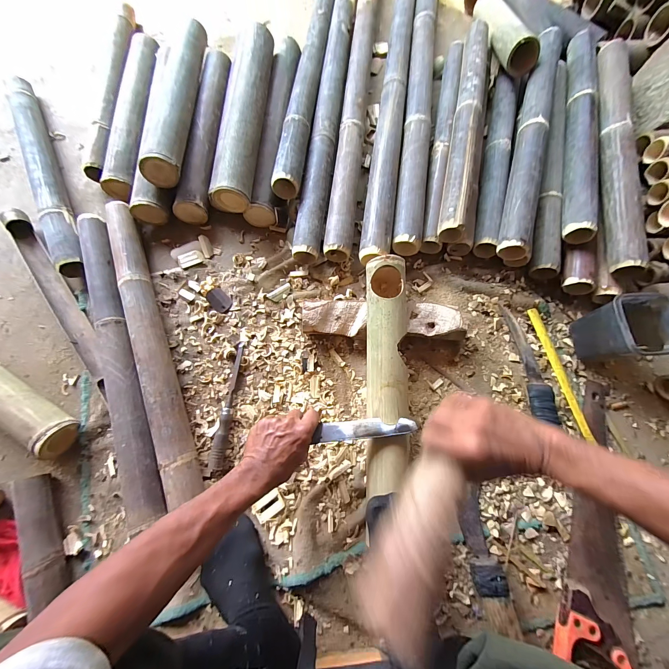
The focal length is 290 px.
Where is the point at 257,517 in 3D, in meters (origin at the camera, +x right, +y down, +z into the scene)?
(-0.137, 0.325, 0.521)

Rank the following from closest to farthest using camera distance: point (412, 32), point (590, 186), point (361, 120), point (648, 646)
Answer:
point (648, 646)
point (590, 186)
point (361, 120)
point (412, 32)

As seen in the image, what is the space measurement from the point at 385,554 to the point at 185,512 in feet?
0.750

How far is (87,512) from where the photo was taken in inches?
20.48

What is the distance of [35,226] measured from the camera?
668 mm

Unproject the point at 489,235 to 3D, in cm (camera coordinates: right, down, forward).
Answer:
(33.5, -21.3, 63.5)

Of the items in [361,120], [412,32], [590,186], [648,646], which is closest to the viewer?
[648,646]

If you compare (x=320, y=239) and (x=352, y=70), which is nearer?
(x=320, y=239)

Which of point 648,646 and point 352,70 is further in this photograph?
point 352,70

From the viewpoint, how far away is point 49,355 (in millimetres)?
606

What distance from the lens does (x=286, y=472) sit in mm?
439

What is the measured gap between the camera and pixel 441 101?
0.770 m

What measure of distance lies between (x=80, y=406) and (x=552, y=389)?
937 mm

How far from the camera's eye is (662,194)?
2.046ft

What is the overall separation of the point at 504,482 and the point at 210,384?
0.593 meters

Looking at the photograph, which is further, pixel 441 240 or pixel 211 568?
pixel 441 240

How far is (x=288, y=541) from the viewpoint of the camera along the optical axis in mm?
512

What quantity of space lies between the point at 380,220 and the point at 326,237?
0.118 metres

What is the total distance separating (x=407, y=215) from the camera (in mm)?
628

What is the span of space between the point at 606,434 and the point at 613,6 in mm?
1139

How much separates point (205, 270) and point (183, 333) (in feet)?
0.494

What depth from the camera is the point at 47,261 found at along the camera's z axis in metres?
0.653

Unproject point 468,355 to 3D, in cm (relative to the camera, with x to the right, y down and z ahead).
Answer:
(28.0, 4.4, 61.5)
